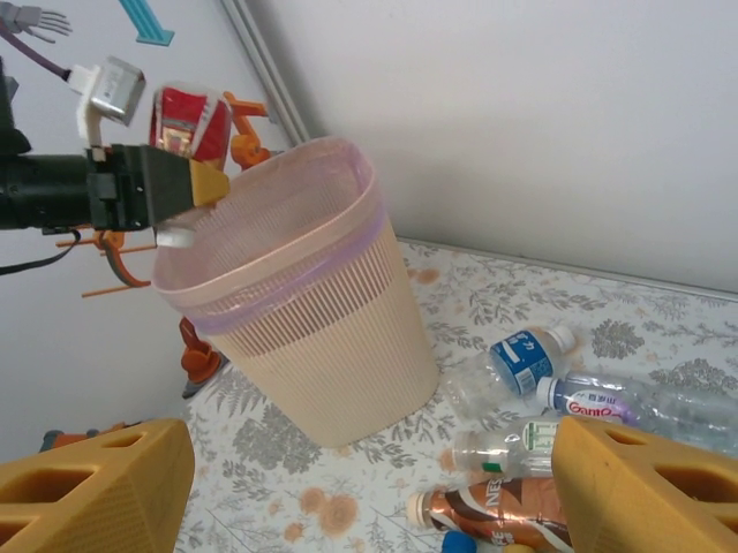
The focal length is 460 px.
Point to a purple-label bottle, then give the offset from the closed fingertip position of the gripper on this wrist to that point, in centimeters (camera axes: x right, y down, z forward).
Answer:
(600,403), offset (22.4, 9.1, 34.7)

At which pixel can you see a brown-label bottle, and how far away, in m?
[496,507], 0.400 m

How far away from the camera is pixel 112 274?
0.71 m

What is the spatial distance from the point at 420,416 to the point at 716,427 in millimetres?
303

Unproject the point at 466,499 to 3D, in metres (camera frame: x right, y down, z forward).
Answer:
(0.090, 0.210, 0.422)

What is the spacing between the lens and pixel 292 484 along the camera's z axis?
56.1 cm

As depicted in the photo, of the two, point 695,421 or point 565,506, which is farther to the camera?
point 695,421

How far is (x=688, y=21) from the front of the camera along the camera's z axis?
1.418 feet

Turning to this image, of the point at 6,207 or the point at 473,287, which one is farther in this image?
the point at 473,287

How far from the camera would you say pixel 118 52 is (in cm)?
65.8

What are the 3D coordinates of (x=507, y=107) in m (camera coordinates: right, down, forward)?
(0.187, -0.228, 0.615)

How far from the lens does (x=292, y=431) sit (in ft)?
2.06

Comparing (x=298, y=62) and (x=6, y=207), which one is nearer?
(x=6, y=207)

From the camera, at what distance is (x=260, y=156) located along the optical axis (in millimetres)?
848

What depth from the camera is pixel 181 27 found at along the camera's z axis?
0.71 meters

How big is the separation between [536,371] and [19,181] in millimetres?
505

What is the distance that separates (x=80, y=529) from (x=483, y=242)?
799 mm

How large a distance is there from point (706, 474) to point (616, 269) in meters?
0.67

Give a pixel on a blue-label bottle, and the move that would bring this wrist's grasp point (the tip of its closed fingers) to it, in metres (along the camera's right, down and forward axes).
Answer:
[519, 357], offset (0.166, 0.058, 0.413)

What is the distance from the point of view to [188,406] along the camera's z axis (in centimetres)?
75.0
